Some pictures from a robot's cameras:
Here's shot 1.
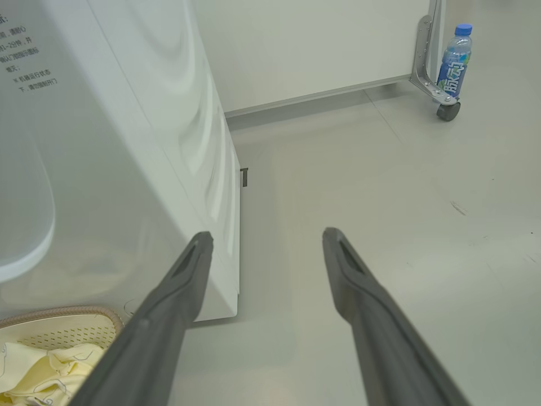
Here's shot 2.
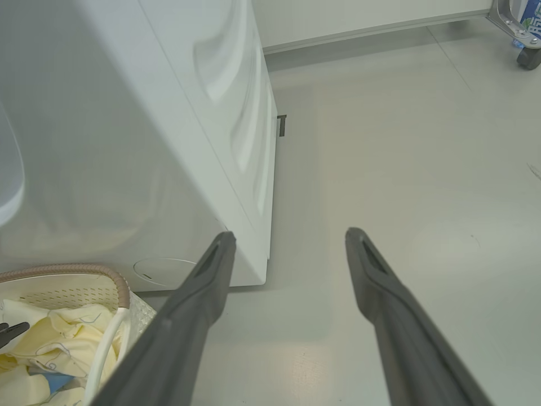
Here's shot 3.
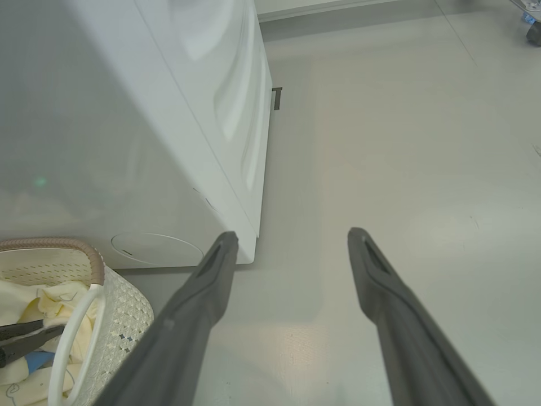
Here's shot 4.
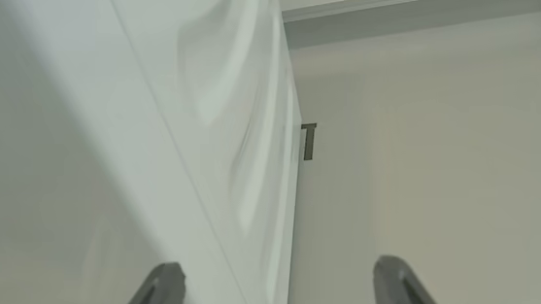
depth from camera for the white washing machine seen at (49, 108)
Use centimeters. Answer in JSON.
{"answer_cm": 15.8}
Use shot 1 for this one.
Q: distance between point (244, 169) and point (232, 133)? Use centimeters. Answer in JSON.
{"answer_cm": 21.8}
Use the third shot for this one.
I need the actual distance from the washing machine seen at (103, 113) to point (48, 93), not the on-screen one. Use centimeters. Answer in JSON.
{"answer_cm": 2.9}
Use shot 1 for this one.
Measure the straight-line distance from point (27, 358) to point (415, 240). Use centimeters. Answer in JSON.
{"answer_cm": 66.2}
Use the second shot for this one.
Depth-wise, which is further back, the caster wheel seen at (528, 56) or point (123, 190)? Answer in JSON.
{"answer": "caster wheel seen at (528, 56)"}
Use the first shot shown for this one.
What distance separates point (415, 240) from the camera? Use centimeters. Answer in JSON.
{"answer_cm": 54.1}
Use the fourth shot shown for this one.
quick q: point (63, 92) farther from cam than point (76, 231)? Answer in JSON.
{"answer": false}
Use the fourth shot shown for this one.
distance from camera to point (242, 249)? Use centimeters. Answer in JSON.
{"answer_cm": 31.8}
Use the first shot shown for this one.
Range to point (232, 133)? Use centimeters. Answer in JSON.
{"answer_cm": 94.8}
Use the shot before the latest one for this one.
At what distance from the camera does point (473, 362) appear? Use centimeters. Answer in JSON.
{"answer_cm": 29.2}
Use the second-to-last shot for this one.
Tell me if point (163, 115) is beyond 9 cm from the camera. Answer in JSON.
{"answer": true}
